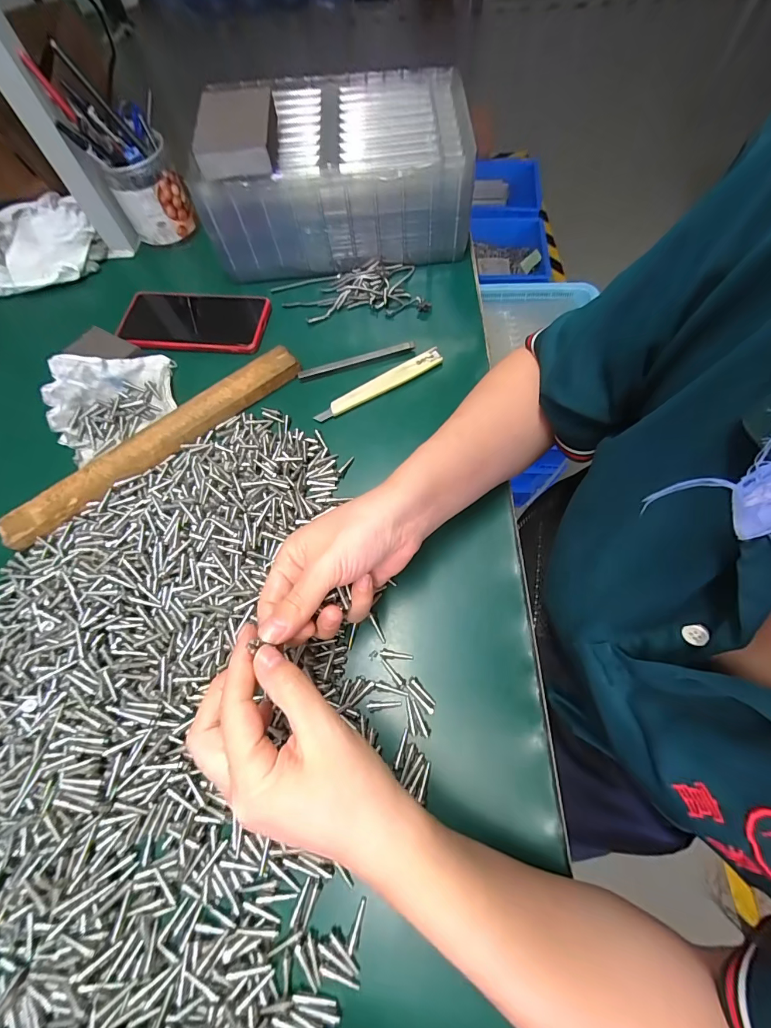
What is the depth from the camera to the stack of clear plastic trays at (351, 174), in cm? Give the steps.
Edges: (190, 174), (474, 174)
True size across the line of sight ~ 32.4 cm
Size in the image = 474 - 190 = 284 px
Focal length ~ 400 px
Distance = focal length * true size / size in the image = 400 * 32.4 / 284 = 45.6 cm
